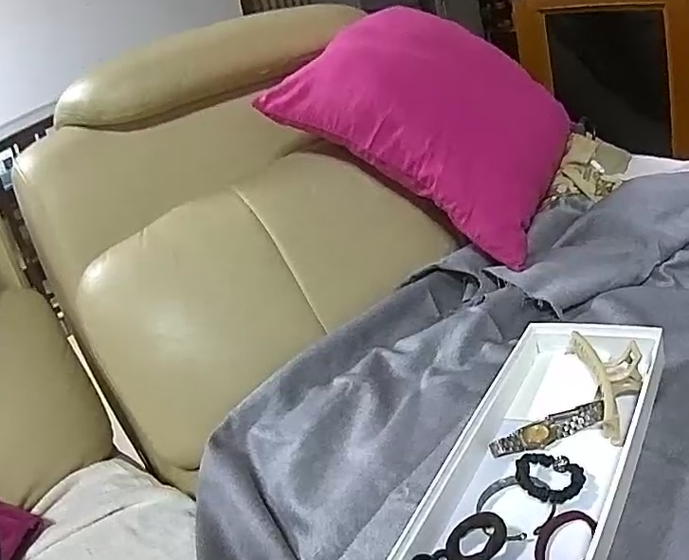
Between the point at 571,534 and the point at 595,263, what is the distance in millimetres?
421

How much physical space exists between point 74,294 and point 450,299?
47.9 centimetres

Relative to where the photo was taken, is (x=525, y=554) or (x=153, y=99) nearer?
(x=525, y=554)

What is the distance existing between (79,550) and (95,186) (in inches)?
17.91

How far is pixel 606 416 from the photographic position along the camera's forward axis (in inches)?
16.30

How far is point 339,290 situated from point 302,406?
0.500ft

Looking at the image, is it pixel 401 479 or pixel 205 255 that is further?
pixel 205 255

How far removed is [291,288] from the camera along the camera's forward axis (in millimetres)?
677

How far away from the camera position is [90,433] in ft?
2.262

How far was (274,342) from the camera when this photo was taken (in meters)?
0.652

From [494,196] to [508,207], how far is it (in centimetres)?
2.4

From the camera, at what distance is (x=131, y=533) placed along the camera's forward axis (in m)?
0.513

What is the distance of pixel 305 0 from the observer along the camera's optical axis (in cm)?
440.2

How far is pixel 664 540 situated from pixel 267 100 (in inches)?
25.67

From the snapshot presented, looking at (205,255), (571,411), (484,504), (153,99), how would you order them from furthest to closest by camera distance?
(153,99) > (205,255) > (571,411) > (484,504)

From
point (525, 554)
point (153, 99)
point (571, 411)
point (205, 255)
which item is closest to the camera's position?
point (525, 554)

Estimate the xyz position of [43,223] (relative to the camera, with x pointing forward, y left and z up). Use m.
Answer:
(0.726, 0.412, 0.100)

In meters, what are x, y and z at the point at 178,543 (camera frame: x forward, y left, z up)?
(0.499, 0.166, -0.237)

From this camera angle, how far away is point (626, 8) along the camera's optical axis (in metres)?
0.932

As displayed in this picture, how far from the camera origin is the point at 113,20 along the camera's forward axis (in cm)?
357.5

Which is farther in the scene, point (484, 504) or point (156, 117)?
point (156, 117)

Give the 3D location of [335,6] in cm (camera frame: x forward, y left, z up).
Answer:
(92.1, 3.4, 47.1)

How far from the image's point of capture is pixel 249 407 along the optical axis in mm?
605
